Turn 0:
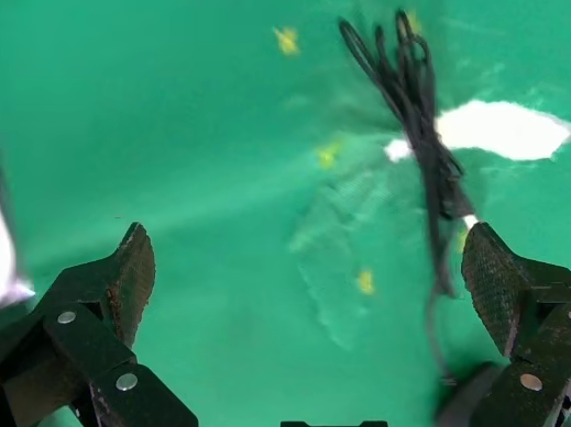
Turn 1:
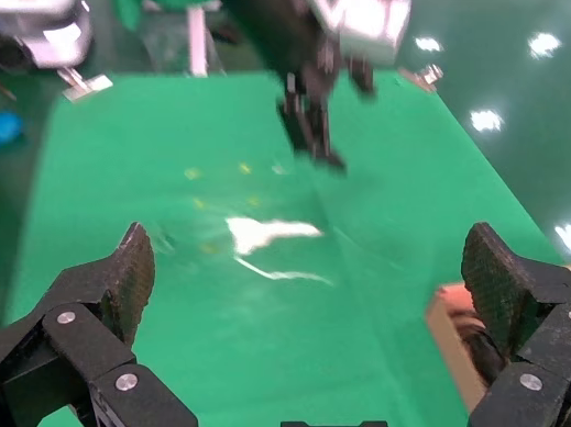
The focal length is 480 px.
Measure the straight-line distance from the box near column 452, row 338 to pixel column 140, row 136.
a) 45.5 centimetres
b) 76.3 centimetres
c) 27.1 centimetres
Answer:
a
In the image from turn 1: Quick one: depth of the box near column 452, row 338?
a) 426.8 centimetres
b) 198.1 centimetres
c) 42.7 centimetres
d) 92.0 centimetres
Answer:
c
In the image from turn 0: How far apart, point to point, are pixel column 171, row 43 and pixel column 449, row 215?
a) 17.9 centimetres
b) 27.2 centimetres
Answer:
a
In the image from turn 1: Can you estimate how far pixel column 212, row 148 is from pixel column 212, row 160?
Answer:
2.3 centimetres
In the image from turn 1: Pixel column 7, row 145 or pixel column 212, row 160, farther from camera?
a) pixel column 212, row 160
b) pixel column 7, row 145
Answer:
b
